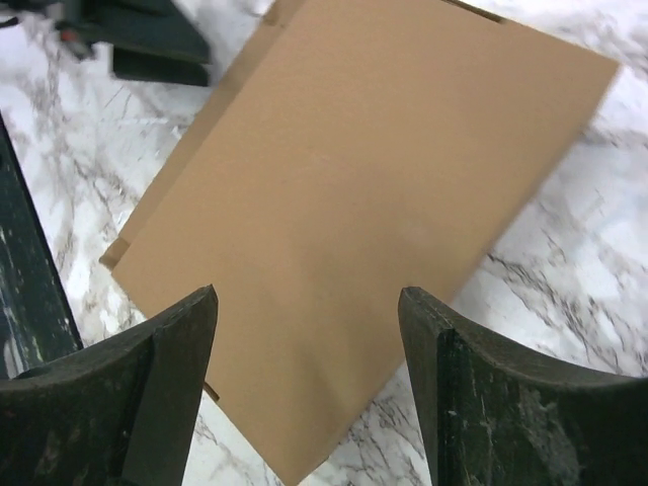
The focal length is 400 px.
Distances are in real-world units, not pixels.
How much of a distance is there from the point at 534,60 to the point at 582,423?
19.9 cm

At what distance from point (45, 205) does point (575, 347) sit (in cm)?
47.5

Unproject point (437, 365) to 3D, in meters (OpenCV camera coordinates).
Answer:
(0.029, 0.031, 0.104)

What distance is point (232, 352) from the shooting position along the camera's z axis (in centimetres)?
22.3

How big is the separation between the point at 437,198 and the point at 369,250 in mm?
43

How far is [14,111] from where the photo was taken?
1.493 feet

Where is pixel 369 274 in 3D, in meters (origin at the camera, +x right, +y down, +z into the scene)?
(0.022, 0.015, 0.206)

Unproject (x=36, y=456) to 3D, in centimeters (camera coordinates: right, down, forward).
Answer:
(-4.3, 3.1, 5.8)

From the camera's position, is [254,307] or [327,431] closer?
[327,431]

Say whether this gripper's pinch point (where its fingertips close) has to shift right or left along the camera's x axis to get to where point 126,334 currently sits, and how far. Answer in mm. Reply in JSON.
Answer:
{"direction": "left", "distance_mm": 43}

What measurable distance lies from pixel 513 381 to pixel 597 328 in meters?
0.20

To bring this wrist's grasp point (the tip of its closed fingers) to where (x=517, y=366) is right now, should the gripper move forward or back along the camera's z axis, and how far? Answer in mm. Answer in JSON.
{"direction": "back", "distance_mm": 74}

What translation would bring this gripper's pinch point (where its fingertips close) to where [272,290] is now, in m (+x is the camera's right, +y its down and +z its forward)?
(-0.023, 0.007, 0.073)

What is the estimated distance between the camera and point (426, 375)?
11.5 cm

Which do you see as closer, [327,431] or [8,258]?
[327,431]

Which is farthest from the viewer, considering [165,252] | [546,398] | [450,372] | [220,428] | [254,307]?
[220,428]

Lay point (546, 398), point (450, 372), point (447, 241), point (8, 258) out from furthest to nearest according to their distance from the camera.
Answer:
point (8, 258), point (447, 241), point (450, 372), point (546, 398)

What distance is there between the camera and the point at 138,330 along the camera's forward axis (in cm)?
10.0

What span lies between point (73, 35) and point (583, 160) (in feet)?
1.04

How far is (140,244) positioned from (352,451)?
0.632 ft

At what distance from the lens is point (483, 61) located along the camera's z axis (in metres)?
0.20

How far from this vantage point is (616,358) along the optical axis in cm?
21.2

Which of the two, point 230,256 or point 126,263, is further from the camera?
point 126,263

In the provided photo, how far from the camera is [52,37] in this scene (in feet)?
1.50

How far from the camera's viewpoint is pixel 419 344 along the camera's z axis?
12.4 centimetres

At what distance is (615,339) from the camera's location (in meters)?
0.21

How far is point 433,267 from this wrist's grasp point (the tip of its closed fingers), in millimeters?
76
